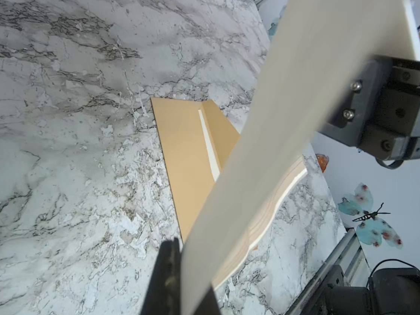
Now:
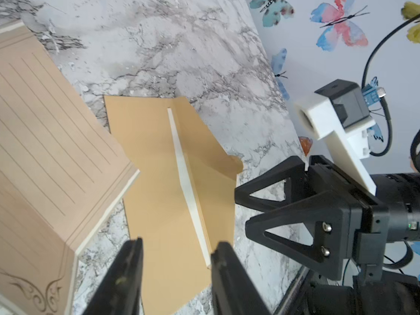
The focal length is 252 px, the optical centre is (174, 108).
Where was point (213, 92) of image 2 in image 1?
[238, 103]
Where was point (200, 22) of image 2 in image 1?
[226, 44]
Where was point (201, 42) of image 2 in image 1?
[228, 61]
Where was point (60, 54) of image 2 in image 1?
[125, 61]
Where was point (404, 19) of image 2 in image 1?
hidden
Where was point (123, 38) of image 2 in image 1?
[168, 52]
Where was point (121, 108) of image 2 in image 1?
[167, 107]
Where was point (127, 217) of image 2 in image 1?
[172, 192]
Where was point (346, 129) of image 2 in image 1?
moved
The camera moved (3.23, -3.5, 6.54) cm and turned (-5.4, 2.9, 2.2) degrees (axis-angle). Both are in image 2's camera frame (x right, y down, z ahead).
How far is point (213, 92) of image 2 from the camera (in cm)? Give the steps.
Same point in image 1: (238, 103)
Lens distortion: small
Without the rotation = (238, 103) rotated by (5.4, -2.9, -2.2) degrees = (224, 77)
Parallax in y = 77 - 92 = -15 px
Pixels from centre = 77 - 108 = -31 px
Depth = (focal length * move down - pixels from centre * move ahead) / parallax = (252 * (-3.5) - (-31) * 6.54) / (-15) = (-882 - (-202.74)) / (-15) = -679.26 / (-15) = 45.3 cm
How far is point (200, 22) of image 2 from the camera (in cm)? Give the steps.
Same point in image 1: (226, 44)
Lens distortion: small, but non-square pixels can throw off triangulation
Depth ≈ 50.5 cm
